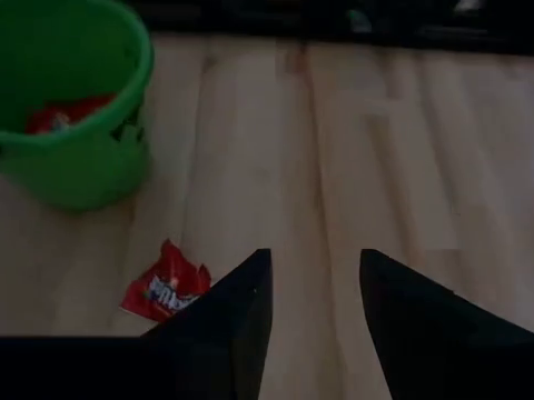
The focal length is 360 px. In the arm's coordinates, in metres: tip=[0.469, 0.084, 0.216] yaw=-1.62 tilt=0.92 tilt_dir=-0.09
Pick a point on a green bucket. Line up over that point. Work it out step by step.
Green bucket: pixel (23, 53)
Going straight down, the gripper lands at: (283, 365)
Offset right in the image ≈ -0.225 m
Offset up in the image ≈ 0.222 m
Image right, in the arm's axes = (cos(yaw), sin(yaw)) = (cos(-1.62), sin(-1.62)) = (-0.049, -0.999)
Image up, in the arm's axes = (-sin(yaw), cos(yaw)) = (0.999, -0.049)
Move = offset right × image right + offset up × image up = -0.225 × (-0.049, -0.999) + 0.222 × (0.999, -0.049) = (0.233, 0.214) m
Goal = tip + move = (0.469, 0.084) + (0.233, 0.214) = (0.702, 0.298) m
Distance to move = √(0.233² + 0.214²) = 0.316 m
Lined up before the move (within 0.02 m)? 0.316 ≥ 0.02, so no
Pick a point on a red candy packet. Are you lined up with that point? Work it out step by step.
Red candy packet: pixel (172, 283)
Going straight down, the gripper lands at: (283, 365)
Offset right in the image ≈ -0.093 m
Offset up in the image ≈ 0.058 m
Image right, in the arm's axes = (cos(yaw), sin(yaw)) = (cos(-1.62), sin(-1.62)) = (-0.049, -0.999)
Image up, in the arm's axes = (-sin(yaw), cos(yaw)) = (0.999, -0.049)
Move = offset right × image right + offset up × image up = -0.093 × (-0.049, -0.999) + 0.058 × (0.999, -0.049) = (0.062, 0.090) m
Goal = tip + move = (0.469, 0.084) + (0.062, 0.090) = (0.531, 0.174) m
Distance to move = √(0.062² + 0.090²) = 0.109 m
Lined up (within 0.02 m)? 0.109 ≥ 0.02, so no
